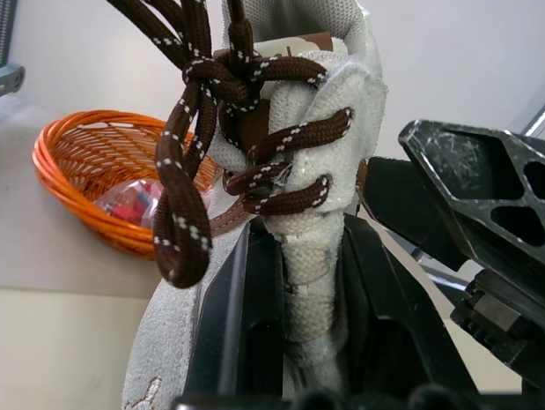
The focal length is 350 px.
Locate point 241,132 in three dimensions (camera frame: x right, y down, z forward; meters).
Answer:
(-0.007, -0.017, 0.081)

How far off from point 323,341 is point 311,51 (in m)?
0.064

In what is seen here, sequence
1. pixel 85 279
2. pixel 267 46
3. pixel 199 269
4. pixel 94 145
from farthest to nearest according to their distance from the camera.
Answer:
pixel 94 145
pixel 85 279
pixel 267 46
pixel 199 269

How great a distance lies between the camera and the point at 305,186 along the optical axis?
0.070m

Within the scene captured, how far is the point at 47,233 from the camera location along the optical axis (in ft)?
1.097

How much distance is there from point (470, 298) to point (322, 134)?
8.1 centimetres

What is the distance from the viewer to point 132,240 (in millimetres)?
301

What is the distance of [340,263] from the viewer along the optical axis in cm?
7.3

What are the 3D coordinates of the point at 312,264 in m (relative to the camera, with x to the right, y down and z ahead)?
(0.008, 0.012, 0.071)

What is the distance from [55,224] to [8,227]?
4.0 cm

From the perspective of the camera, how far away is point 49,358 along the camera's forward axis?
240 mm

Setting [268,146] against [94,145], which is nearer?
[268,146]

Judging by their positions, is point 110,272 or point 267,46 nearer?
point 267,46

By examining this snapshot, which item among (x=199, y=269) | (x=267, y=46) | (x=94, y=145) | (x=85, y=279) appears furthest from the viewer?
(x=94, y=145)

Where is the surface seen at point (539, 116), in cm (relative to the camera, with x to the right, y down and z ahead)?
(60.5, -20.0, 77.9)

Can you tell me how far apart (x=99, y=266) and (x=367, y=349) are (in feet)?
1.071

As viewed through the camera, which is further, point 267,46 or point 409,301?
point 267,46

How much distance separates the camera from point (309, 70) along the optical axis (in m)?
0.071

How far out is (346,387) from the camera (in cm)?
6.7

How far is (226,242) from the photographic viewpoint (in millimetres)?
94

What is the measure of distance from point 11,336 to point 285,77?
0.908 feet

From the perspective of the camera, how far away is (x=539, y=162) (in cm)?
6.5
